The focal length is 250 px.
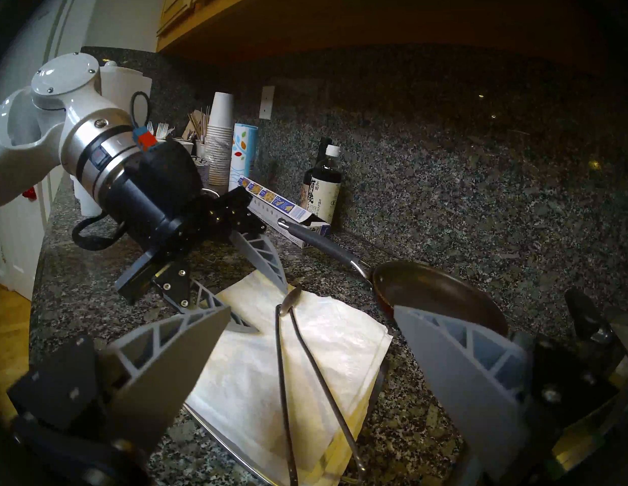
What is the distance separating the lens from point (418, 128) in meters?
0.480

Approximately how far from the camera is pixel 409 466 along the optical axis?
167mm

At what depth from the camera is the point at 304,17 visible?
444 millimetres

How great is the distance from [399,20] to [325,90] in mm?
285

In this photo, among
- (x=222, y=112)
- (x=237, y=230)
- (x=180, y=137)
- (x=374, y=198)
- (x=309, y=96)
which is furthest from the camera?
(x=180, y=137)

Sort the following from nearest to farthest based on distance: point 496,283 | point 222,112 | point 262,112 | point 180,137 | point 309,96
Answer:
point 496,283
point 309,96
point 222,112
point 262,112
point 180,137

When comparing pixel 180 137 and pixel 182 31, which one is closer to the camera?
pixel 182 31

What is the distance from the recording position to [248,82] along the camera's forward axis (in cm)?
87.4

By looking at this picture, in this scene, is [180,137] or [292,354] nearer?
[292,354]

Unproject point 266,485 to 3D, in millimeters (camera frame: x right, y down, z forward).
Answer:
(-33, 169, 142)

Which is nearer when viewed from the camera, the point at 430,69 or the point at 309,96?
the point at 430,69

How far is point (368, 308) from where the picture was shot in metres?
0.366

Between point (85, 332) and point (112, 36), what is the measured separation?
3.697 feet

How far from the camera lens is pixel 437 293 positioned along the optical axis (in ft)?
1.351

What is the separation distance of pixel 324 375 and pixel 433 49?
59.3 centimetres

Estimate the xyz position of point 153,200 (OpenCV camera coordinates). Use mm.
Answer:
(-122, -33, 177)

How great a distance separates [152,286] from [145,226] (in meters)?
0.048

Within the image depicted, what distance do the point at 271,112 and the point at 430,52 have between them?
20.78 inches

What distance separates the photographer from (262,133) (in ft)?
2.792

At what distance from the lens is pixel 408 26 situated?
386 millimetres

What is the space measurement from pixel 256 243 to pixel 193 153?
3.238ft

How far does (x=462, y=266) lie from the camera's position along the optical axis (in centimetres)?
46.2

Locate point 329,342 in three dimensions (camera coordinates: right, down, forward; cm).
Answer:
(1.4, 9.0, 22.0)
